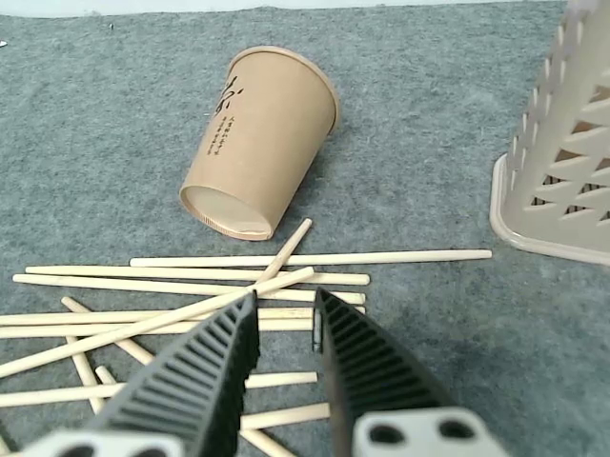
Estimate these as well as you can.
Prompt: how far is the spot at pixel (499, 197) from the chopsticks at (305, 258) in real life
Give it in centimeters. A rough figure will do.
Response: 11 centimeters

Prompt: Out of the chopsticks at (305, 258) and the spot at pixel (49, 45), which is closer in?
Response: the chopsticks at (305, 258)

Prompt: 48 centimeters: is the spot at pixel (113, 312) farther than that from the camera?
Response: no

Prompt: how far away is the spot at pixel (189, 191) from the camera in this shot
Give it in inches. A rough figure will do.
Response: 8 inches

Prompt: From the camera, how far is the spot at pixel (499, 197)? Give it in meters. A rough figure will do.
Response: 0.22 meters

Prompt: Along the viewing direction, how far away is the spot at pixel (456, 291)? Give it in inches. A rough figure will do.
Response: 8 inches

